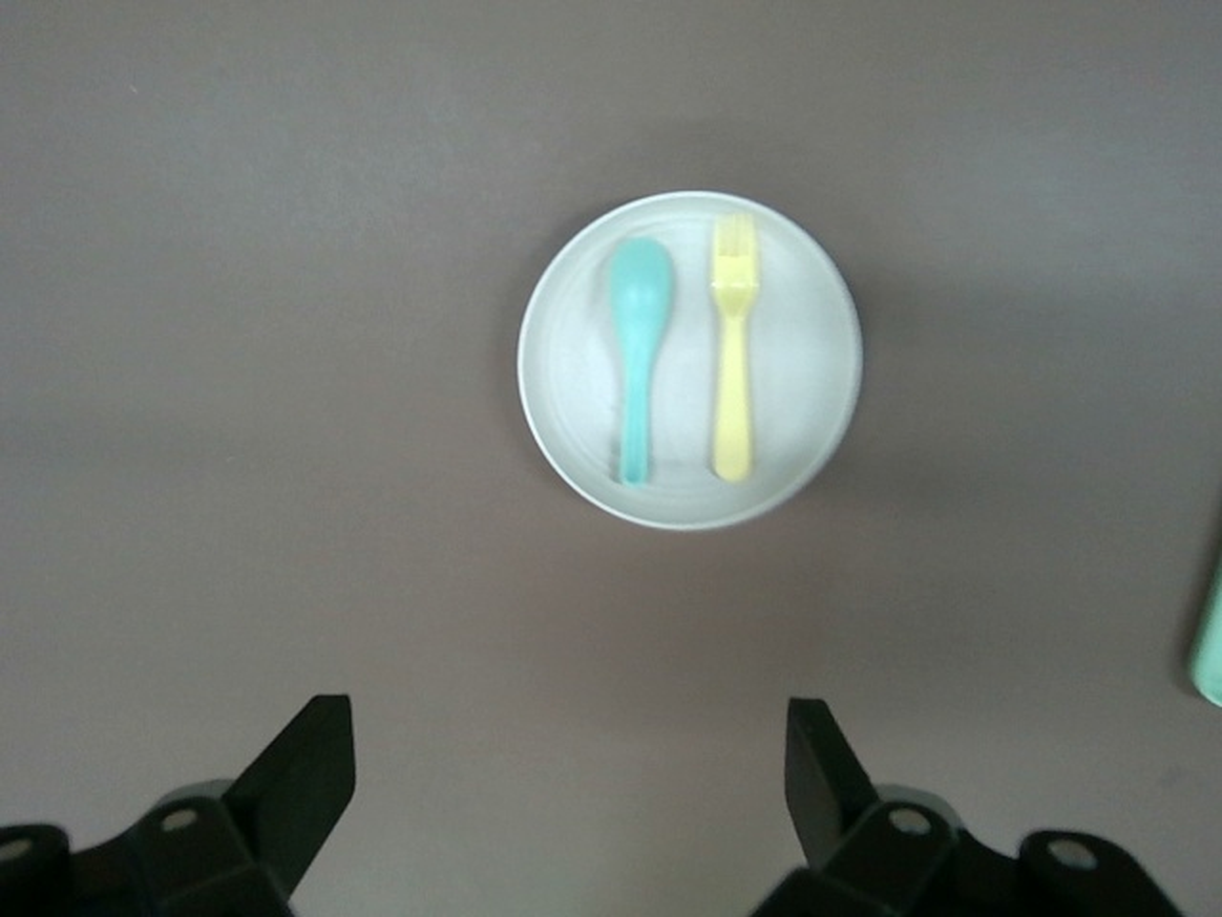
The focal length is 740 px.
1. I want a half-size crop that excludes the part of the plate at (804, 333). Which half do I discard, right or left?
right
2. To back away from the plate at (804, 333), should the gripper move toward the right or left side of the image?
left
